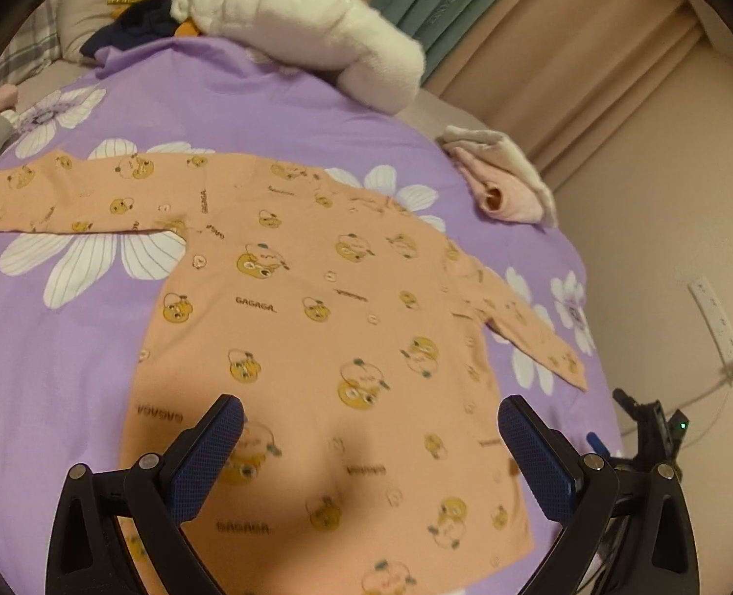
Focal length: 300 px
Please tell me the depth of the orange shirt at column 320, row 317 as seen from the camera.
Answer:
around 26.0cm
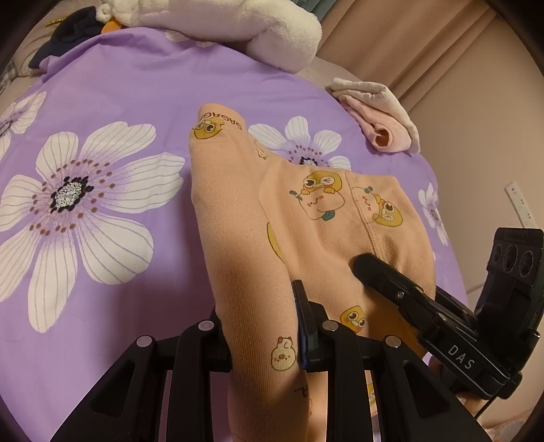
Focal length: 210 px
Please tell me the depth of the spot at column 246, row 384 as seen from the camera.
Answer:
around 6.5cm
